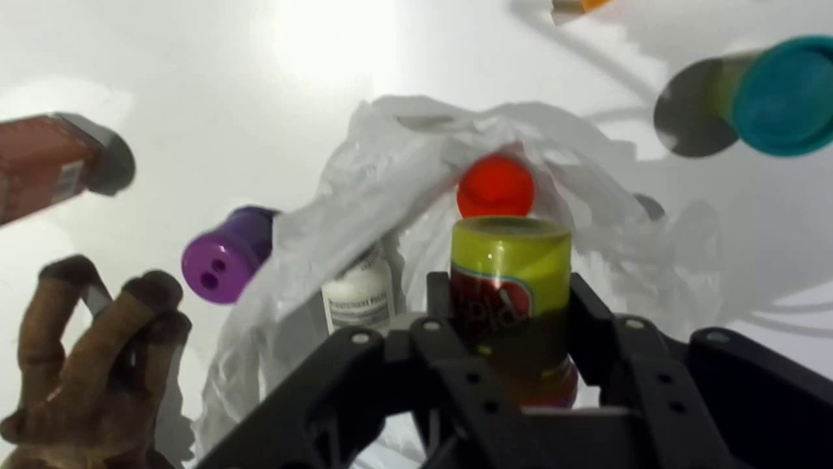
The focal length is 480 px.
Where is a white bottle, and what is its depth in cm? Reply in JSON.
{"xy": [356, 295], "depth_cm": 28.9}
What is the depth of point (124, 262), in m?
0.36
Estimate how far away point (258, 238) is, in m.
0.30
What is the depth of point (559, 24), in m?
0.26
